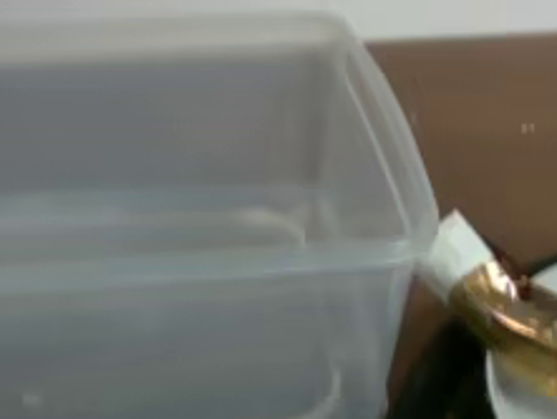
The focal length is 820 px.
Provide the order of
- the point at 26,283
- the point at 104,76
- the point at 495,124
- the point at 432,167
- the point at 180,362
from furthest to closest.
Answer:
the point at 495,124, the point at 432,167, the point at 104,76, the point at 180,362, the point at 26,283

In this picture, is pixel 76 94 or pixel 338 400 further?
pixel 76 94

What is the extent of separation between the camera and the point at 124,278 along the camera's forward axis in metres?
0.229

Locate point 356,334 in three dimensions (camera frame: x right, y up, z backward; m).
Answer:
(0.026, -0.042, -0.273)

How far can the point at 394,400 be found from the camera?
30.8 cm

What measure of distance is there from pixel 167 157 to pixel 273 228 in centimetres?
6.5

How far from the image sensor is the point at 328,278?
24.0 centimetres

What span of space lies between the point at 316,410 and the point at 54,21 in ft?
1.260

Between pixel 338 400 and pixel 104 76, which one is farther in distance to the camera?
pixel 104 76

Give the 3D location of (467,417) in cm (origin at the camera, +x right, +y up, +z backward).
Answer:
(7.4, -8.2, -31.7)

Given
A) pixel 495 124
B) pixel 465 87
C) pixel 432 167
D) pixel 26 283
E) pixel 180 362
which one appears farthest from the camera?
pixel 465 87

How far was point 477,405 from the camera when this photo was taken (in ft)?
1.055

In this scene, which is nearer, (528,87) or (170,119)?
(170,119)

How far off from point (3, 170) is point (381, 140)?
21.3 cm

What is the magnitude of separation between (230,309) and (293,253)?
0.103ft

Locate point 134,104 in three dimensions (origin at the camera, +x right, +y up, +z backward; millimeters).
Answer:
(-70, 50, -402)

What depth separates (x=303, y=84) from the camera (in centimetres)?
39.7

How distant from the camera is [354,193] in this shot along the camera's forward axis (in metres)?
0.352

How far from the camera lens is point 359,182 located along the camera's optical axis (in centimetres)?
34.4

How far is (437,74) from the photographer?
58.6cm

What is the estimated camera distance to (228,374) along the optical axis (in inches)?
11.01

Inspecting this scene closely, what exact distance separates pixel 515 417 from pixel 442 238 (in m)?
0.074

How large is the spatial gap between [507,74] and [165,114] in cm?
28.5
